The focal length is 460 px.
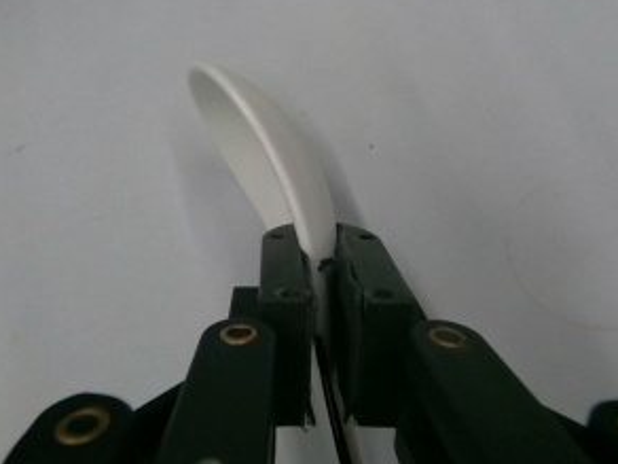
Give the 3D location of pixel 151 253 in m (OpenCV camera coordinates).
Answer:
(-0.043, 0.006, 0.124)

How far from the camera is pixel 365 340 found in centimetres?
7.4

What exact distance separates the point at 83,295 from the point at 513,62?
0.461ft

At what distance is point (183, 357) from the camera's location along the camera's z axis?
114 millimetres

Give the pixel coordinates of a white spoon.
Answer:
[271,172]

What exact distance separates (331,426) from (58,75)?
0.137 meters

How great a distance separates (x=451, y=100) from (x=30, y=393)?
0.140 meters

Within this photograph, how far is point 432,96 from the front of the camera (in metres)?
0.137

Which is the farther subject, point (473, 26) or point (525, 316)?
point (473, 26)

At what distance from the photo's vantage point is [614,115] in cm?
13.4

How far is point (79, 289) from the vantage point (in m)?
0.121

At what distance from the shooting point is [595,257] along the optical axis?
12.0 cm

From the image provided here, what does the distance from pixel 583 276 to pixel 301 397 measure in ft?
0.272

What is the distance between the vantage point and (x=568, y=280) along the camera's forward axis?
119 mm

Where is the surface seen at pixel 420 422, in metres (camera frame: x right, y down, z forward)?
(0.016, 0.028, 0.068)

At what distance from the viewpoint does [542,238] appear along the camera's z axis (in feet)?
0.402

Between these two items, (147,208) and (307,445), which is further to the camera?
(147,208)

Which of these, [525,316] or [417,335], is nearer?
[417,335]
